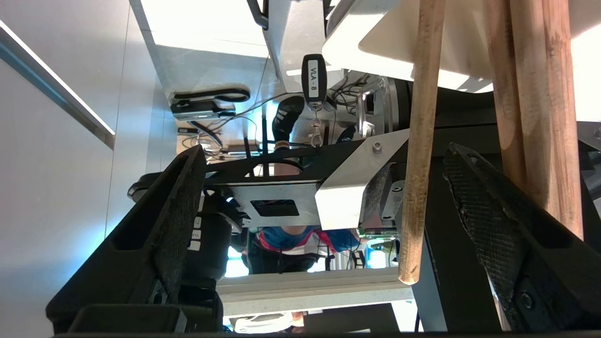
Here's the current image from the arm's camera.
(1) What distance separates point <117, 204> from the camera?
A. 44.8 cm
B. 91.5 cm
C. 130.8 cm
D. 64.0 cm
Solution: D
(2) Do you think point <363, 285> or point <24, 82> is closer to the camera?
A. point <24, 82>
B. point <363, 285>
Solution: A
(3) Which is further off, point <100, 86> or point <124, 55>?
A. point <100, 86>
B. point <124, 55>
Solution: B
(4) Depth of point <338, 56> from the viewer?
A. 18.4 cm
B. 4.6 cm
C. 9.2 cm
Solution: C
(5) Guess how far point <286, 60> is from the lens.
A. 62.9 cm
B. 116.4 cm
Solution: A
